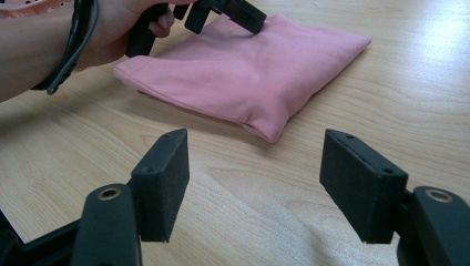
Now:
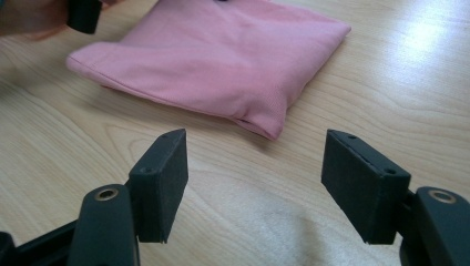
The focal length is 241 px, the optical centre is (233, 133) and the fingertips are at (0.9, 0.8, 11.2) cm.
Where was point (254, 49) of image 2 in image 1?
[265, 63]
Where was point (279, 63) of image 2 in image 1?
[283, 74]
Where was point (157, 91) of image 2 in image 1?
[178, 96]
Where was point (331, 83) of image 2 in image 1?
[344, 84]
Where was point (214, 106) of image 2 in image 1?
[222, 111]
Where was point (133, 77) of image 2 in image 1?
[161, 84]
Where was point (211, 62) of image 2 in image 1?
[225, 74]
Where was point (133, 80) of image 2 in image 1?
[161, 86]
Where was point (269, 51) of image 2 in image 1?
[278, 64]
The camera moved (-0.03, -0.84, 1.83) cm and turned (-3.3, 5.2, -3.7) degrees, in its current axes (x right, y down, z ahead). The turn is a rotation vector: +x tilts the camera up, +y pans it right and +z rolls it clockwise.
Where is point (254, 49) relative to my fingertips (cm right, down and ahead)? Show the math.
Same point in image 1: (265, 63)
Lens distortion: small
Without the rotation = (265, 63) rotated by (3.3, -5.2, 3.7) degrees = (248, 50)
Disparity in x = 248 - 254 = -6 px, too small to triangulate
Depth by eye ≈ 18.1 cm
Right of the camera = (x - centre x) × depth / focal length = (254 - 233) × 18.1 / 241 = 1.6 cm
Down from the camera = (y - centre y) × depth / focal length = (49 - 133) × 18.1 / 241 = -6.3 cm
From the fingertips = (right, down, depth) - fingertips = (1.6, -6.3, 18.1) - (0.9, 0.8, 11.2) = (0.7, -7.1, 6.9) cm
If I closed now, would that point be between the fingertips? no
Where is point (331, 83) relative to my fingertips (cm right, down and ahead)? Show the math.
Same point in image 1: (344, 84)
Lens distortion: small
Without the rotation = (344, 84) rotated by (3.3, -5.2, 3.7) degrees = (323, 78)
Disparity in x = 323 - 331 = -8 px, too small to triangulate
Depth by eye ≈ 18.9 cm
Right of the camera = (x - centre x) × depth / focal length = (331 - 233) × 18.9 / 241 = 7.7 cm
Down from the camera = (y - centre y) × depth / focal length = (83 - 133) × 18.9 / 241 = -3.9 cm
From the fingertips = (right, down, depth) - fingertips = (7.7, -3.9, 18.9) - (0.9, 0.8, 11.2) = (6.8, -4.7, 7.7) cm
If I closed now, would that point be between the fingertips? no
